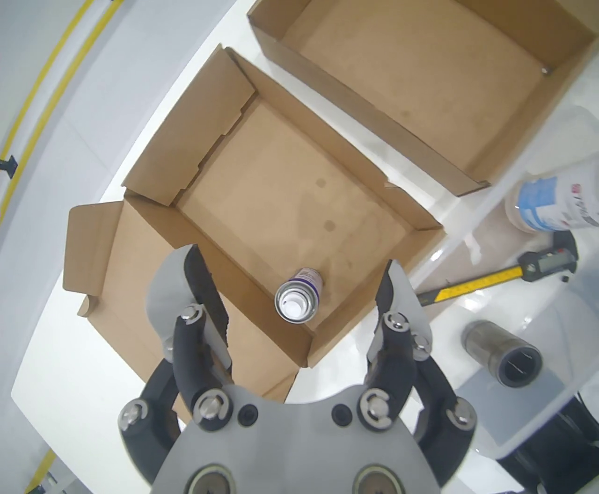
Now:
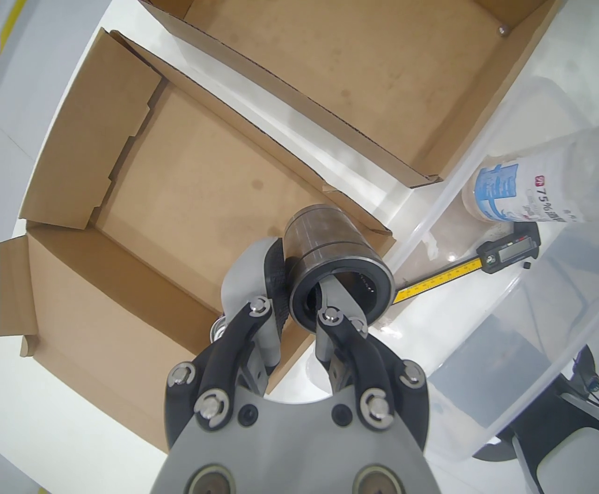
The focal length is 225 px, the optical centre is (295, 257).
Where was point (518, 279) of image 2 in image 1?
[556, 291]
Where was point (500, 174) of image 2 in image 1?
[541, 186]
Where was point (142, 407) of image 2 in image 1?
hidden
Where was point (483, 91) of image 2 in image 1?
[526, 117]
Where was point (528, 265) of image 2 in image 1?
[566, 278]
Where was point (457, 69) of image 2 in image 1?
[504, 100]
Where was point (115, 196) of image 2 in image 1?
[198, 182]
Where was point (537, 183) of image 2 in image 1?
[574, 190]
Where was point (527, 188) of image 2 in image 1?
[565, 196]
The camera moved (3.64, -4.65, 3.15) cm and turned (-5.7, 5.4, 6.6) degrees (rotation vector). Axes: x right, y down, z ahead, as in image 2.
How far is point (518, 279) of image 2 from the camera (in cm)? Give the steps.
Same point in image 1: (556, 291)
Lens distortion: too large to triangulate
Depth by eye ~ 25.6 cm
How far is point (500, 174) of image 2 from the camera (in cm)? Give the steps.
Same point in image 1: (541, 186)
Lens distortion: too large to triangulate
Depth by eye ~ 18.3 cm
